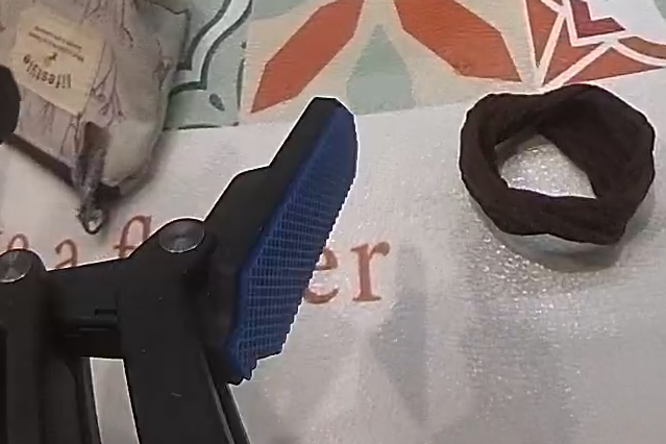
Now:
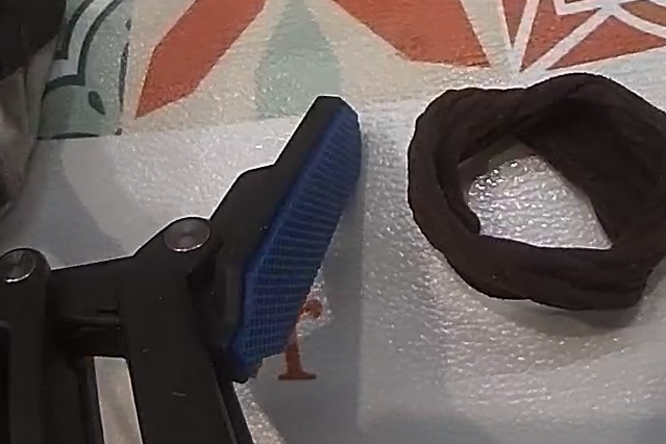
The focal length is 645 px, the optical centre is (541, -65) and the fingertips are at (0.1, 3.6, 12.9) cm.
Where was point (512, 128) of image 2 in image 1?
[532, 120]
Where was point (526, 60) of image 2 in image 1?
[547, 77]
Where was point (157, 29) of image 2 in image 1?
[268, 50]
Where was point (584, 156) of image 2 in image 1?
[581, 141]
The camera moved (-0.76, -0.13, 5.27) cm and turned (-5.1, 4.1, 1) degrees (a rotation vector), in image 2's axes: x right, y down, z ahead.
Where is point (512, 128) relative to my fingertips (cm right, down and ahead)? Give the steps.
Same point in image 1: (532, 120)
Lens distortion: small
Corrected for the turn = (532, 120) rotated by (5.1, -4.1, -1) degrees = (489, 60)
Disparity in y = 60 - 128 = -68 px
Pixels from centre = 60 - (-65) = 125 px
Depth = (focal length * move down - pixels from centre * move ahead) / disparity = (645 * (-0.13) - 125 * 5.27) / (-68) = (-83.85 - 658.75) / (-68) = -742.6 / (-68) = 10.9 cm
Right of the camera = (x - centre x) * depth / focal length = (512 - 541) * 10.9 / 645 = -0.5 cm
Down from the camera = (y - centre y) * depth / focal length = (128 - (-65)) * 10.9 / 645 = 3.3 cm
Offset = (right, down, depth) - fingertips = (-0.5, 3.3, 10.9) - (0.1, 3.6, 12.9) = (-0.6, -0.3, -2.0) cm
Would closing now pinch that exact spot? yes
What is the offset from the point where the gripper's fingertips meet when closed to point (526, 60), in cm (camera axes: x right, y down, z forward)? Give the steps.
Same point in image 1: (547, 77)
Lens distortion: small
Corrected for the turn = (547, 77) rotated by (5.1, -4.1, -1) degrees = (503, 18)
Disparity in y = 18 - 60 = -42 px
Pixels from centre = 18 - (-65) = 83 px
Depth = (focal length * move down - pixels from centre * move ahead) / disparity = (645 * (-0.13) - 83 * 5.27) / (-42) = (-83.85 - 437.41) / (-42) = -521.26 / (-42) = 12.4 cm
Right of the camera = (x - centre x) * depth / focal length = (526 - 541) * 12.4 / 645 = -0.3 cm
Down from the camera = (y - centre y) * depth / focal length = (60 - (-65)) * 12.4 / 645 = 2.4 cm
Offset = (right, down, depth) - fingertips = (-0.3, 2.4, 12.4) - (0.1, 3.6, 12.9) = (-0.4, -1.2, -0.5) cm
Would closing now pinch that exact spot? maybe
